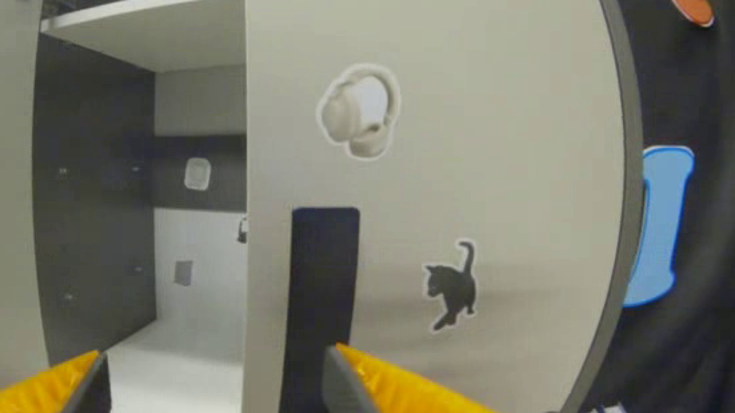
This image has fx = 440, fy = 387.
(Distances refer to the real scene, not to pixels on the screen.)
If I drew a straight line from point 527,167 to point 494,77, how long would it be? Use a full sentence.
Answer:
Point 494,77 lies at a distance from point 527,167 of about 5cm.
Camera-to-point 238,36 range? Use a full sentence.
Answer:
The distance from the camera to point 238,36 comes out to 39cm.
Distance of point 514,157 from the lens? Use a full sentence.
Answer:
Point 514,157 lies at roughly 21cm from the camera.
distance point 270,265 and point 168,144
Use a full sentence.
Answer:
The real-world distance between point 270,265 and point 168,144 is approximately 44cm.
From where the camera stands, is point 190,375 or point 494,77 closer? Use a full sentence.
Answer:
Looking at point 190,375 and point 494,77, the camera sits closer to point 494,77.
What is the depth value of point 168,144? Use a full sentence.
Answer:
Point 168,144 sits 55cm from the camera.
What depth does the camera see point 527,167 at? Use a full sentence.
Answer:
Point 527,167 sits 22cm from the camera.
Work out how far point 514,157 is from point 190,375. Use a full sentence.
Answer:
The Euclidean distance from point 514,157 to point 190,375 measures 45cm.
